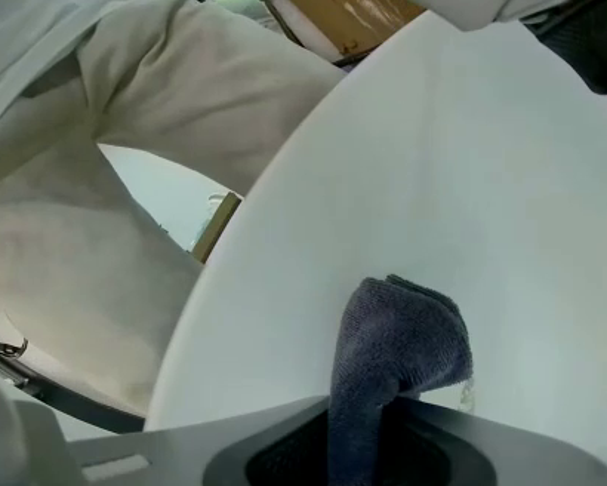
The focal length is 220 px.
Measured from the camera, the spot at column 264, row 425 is 6.3cm away.
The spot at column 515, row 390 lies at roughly 11.7cm from the camera.
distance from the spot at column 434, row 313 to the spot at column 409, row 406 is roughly 4.0cm
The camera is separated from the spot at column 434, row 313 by 7.7cm.
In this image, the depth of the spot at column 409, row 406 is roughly 6.4cm.
